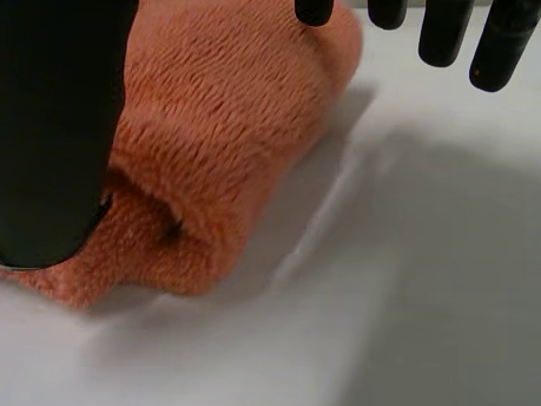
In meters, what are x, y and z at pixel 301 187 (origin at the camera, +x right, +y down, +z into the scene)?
(0.012, -0.006, 0.176)

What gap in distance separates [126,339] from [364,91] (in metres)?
0.201

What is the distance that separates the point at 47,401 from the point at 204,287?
0.045 metres

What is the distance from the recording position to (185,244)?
0.130 m

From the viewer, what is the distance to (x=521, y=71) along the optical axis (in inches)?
10.66

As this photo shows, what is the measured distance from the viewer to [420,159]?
184mm

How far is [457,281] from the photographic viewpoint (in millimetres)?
121

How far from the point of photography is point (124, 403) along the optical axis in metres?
0.103

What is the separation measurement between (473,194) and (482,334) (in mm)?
66

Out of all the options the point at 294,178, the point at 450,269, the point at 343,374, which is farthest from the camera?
the point at 294,178

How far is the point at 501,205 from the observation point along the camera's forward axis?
0.148 meters

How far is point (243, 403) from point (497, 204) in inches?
4.09

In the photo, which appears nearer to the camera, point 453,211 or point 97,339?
point 97,339

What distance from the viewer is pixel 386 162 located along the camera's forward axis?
0.186 metres

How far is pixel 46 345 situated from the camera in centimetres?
12.1

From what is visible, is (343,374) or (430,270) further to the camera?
(430,270)

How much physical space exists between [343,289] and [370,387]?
3.1cm

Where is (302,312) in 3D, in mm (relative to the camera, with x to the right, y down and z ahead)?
(8, 28, 119)

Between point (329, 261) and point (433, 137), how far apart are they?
97mm

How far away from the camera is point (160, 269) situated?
0.133 m

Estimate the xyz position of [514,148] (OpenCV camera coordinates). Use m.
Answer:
(0.099, -0.022, 0.182)

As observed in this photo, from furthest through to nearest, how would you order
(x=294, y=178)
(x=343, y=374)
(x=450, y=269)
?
1. (x=294, y=178)
2. (x=450, y=269)
3. (x=343, y=374)
